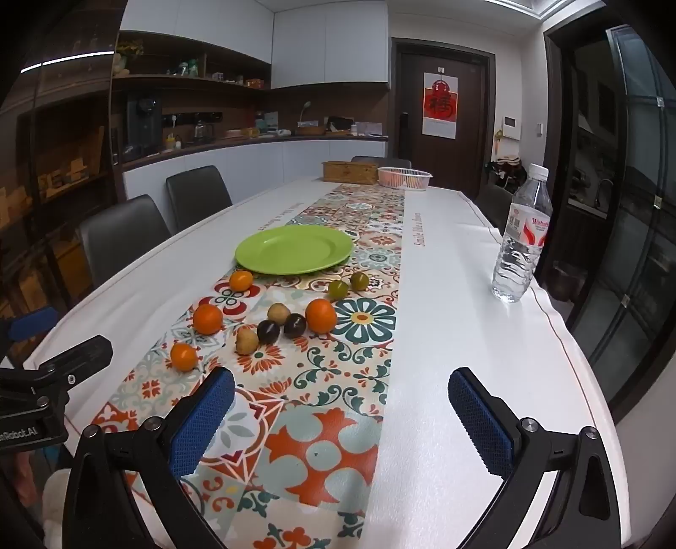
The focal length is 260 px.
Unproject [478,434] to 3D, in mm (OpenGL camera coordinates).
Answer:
(49, -52, -74)

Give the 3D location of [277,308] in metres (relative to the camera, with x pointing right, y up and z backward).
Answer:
(-0.077, -0.022, -0.307)

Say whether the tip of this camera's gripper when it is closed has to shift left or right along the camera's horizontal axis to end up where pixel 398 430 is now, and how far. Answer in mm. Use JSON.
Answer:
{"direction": "right", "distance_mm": 48}

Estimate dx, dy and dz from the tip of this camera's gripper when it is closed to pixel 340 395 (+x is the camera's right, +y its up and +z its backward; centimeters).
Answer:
(-0.3, -6.3, -10.6)

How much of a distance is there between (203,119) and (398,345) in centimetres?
211.6

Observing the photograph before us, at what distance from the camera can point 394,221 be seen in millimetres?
681

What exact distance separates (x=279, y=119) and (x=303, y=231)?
227.1cm

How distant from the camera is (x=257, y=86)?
1.691 meters

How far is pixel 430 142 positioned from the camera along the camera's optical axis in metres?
2.129

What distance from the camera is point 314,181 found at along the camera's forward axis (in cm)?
121.2

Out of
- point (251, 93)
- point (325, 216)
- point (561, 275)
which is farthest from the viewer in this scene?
point (251, 93)

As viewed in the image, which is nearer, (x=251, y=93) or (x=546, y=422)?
(x=546, y=422)

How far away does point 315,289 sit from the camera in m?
0.389

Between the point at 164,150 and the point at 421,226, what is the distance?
62.68 inches

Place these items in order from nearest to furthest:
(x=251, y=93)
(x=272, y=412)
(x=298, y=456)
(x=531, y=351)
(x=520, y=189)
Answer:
1. (x=298, y=456)
2. (x=272, y=412)
3. (x=531, y=351)
4. (x=520, y=189)
5. (x=251, y=93)

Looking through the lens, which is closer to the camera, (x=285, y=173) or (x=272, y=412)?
(x=272, y=412)

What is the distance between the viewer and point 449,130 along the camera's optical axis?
2015mm

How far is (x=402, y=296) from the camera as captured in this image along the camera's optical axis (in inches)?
14.82

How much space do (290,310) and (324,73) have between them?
7.219 ft

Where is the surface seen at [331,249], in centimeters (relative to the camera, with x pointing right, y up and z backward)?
(-2.1, 7.8, -49.0)

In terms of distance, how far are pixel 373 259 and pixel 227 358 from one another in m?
0.312

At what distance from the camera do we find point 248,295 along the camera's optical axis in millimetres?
372

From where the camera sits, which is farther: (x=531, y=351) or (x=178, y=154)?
(x=178, y=154)

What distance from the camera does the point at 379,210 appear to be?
0.756 m

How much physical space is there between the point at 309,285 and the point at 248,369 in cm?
17.5

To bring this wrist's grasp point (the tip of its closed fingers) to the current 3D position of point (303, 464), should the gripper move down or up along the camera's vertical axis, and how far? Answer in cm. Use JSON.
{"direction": "down", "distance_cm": 10.2}

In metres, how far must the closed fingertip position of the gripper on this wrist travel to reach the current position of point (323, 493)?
0.120
